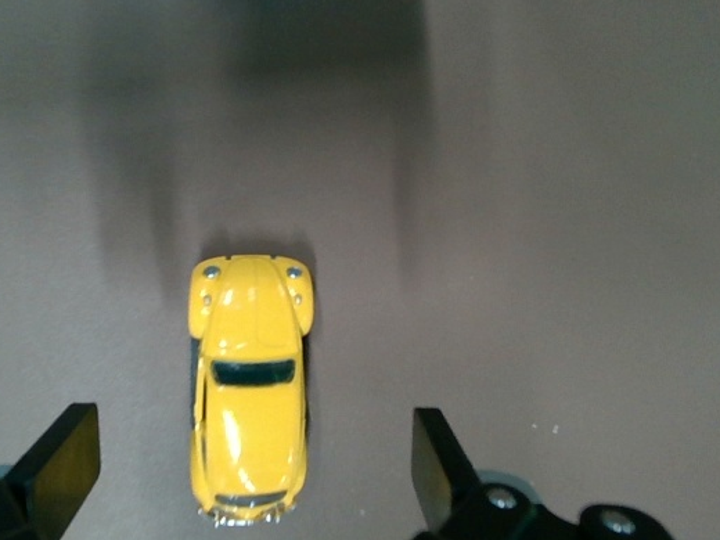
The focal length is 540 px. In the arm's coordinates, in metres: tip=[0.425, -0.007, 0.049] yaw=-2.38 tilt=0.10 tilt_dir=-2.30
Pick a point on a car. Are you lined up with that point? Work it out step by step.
Car: at (251, 305)
Spot straight below the gripper: (256, 377)
Error right in the picture ≈ -0.001 m
Error up in the picture ≈ 0.025 m
Picture right, in the arm's axes = (cos(yaw), sin(yaw)) = (cos(-2.38), sin(-2.38)) = (-0.724, -0.690)
Picture up, in the arm's axes = (-sin(yaw), cos(yaw)) = (0.690, -0.724)
Move = error right · picture right + error up · picture up = -0.001 · (-0.724, -0.690) + 0.025 · (0.690, -0.724) = (0.018, -0.017) m
New position = tip + move = (0.425, -0.007) + (0.018, -0.017) = (0.443, -0.024) m
Length of the move = √(0.018² + (-0.017)²) = 0.025 m
Lined up (within 0.02 m)? 0.025 ≥ 0.02, so no
